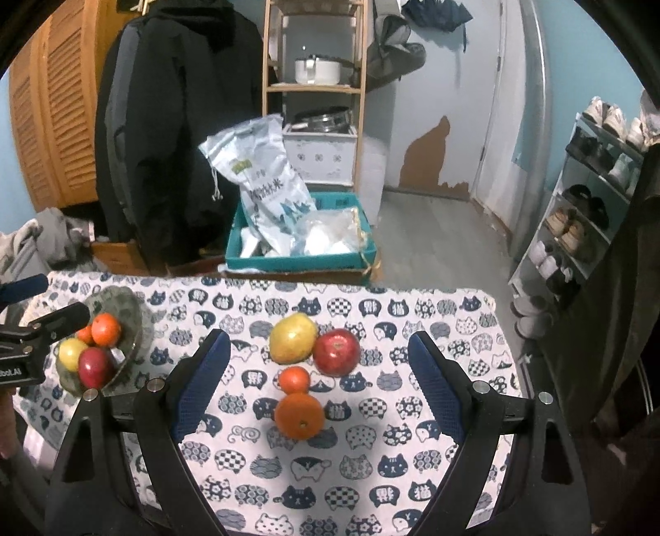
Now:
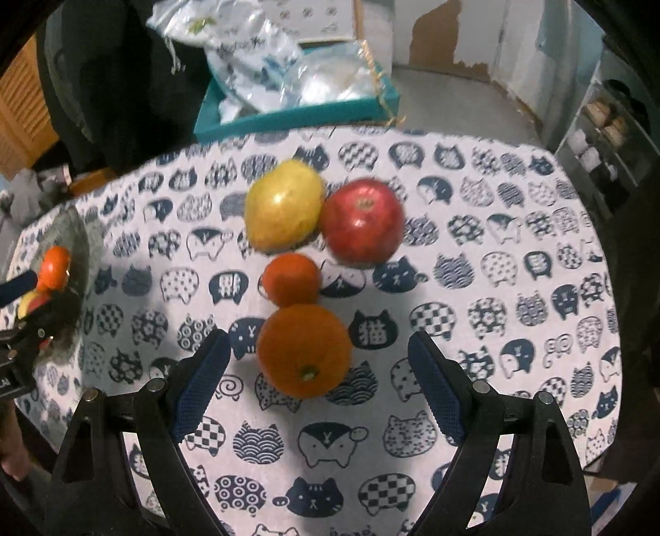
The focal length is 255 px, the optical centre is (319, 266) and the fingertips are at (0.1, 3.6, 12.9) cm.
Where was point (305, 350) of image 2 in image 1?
[303, 411]
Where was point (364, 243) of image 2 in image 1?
[335, 366]
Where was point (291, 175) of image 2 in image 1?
[300, 324]
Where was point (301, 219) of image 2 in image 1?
[303, 349]
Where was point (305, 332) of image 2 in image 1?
[302, 405]
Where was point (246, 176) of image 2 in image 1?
[268, 311]
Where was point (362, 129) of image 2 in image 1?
[344, 288]
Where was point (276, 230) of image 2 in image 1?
[289, 353]
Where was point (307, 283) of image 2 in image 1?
[302, 382]
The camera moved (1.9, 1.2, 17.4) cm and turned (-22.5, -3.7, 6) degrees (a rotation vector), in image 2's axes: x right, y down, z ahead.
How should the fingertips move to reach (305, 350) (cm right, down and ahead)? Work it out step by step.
Match in image 1: (303, 411)
Lens distortion: too large to triangulate
Estimated depth ≈ 14.2 cm
Right of the camera ≈ -0.8 cm
Down from the camera ≈ 4.9 cm
Offset = (right, down, depth) - fingertips = (-0.8, 4.9, 14.2) - (0.1, 3.6, 12.9) = (-0.9, 1.3, 1.3) cm
Is that point where the fingertips would close? maybe
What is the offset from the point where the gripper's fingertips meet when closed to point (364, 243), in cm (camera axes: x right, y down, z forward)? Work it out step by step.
Match in image 1: (335, 366)
Lens distortion: too large to triangulate
Estimated depth ≈ 17.6 cm
Right of the camera = (x - centre x) * depth / focal length = (364 - 319) * 17.6 / 255 = 3.1 cm
Down from the camera = (y - centre y) * depth / focal length = (243 - 266) * 17.6 / 255 = -1.6 cm
Offset = (right, down, depth) - fingertips = (3.1, -1.6, 17.6) - (0.1, 3.6, 12.9) = (3.0, -5.2, 4.7) cm
Is that point where the fingertips would close? no
